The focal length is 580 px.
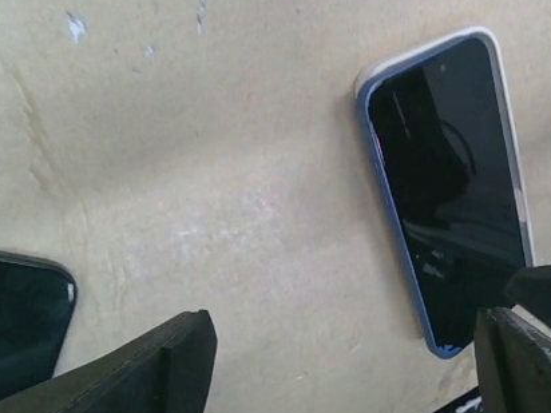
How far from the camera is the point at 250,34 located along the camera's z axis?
0.721ft

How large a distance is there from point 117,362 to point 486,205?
21.8 cm

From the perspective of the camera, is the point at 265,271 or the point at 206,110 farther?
the point at 265,271

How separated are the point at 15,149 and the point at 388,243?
155 millimetres

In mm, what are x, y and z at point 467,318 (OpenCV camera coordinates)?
(97, 57, 279)

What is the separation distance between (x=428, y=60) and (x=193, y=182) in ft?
0.37

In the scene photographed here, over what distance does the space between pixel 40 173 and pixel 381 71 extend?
0.443 feet

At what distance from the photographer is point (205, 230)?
9.07 inches

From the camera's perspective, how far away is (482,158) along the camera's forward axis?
27.0cm

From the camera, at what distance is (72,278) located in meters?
0.21

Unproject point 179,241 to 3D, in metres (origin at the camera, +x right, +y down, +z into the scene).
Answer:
(-0.035, 0.013, 0.227)

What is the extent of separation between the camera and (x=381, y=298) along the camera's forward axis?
0.27m

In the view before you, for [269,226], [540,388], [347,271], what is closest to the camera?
[540,388]

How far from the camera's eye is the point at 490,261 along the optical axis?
0.29 metres

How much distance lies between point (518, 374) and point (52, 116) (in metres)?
0.16

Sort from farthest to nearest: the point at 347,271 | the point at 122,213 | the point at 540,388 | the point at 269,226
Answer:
the point at 347,271
the point at 269,226
the point at 122,213
the point at 540,388

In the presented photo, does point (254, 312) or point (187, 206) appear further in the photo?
point (254, 312)

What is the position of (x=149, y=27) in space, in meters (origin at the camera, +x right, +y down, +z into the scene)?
(-0.041, -0.060, 0.206)

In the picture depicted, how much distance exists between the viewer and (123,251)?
0.22 metres

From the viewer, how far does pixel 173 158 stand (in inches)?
8.62

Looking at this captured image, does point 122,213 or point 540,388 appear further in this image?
point 122,213

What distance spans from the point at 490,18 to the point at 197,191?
0.521ft

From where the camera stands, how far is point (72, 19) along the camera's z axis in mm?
197
